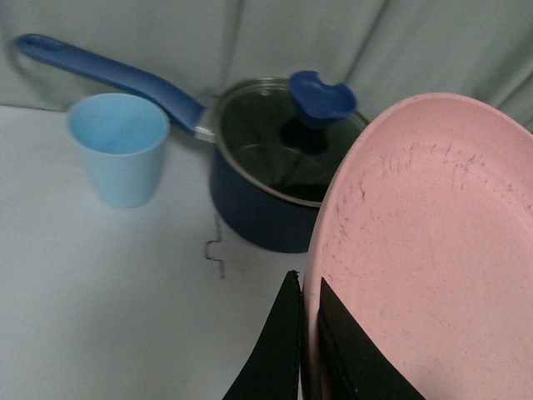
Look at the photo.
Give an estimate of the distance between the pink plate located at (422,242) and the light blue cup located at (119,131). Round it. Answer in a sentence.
Taking depth into account, the pink plate located at (422,242) and the light blue cup located at (119,131) are 0.28 m apart.
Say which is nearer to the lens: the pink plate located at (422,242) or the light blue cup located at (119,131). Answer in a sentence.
Between the pink plate located at (422,242) and the light blue cup located at (119,131), the lens is nearest to the pink plate.
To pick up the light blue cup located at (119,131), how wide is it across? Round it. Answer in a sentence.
The width across the light blue cup located at (119,131) works out to 0.07 m.
